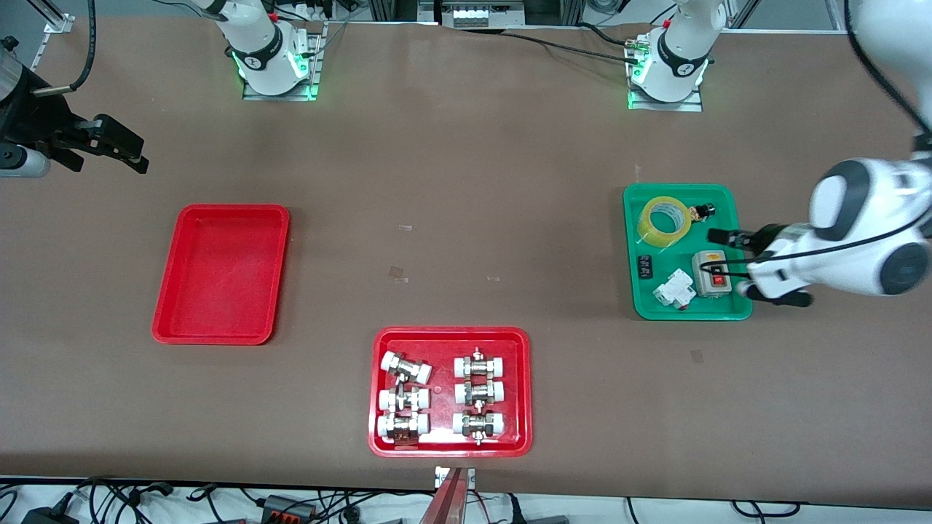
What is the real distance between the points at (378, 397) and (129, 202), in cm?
79.9
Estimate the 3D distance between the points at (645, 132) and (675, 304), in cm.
46.0
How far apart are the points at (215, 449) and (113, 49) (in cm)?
113.5
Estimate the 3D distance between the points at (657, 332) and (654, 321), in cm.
2.5
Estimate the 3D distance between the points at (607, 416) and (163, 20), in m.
1.571
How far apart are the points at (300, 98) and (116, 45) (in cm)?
55.6
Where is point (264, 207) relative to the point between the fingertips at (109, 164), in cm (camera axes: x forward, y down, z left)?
48.3, 0.5, -0.8
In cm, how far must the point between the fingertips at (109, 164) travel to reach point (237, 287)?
48.6
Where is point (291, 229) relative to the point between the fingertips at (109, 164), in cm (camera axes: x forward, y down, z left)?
49.0, 5.6, -7.0
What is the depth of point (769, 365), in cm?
103.9
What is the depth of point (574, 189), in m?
1.182
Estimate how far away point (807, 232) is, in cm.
69.3
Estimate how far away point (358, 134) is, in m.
1.235
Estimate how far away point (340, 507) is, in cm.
93.8
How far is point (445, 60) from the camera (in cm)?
129.5
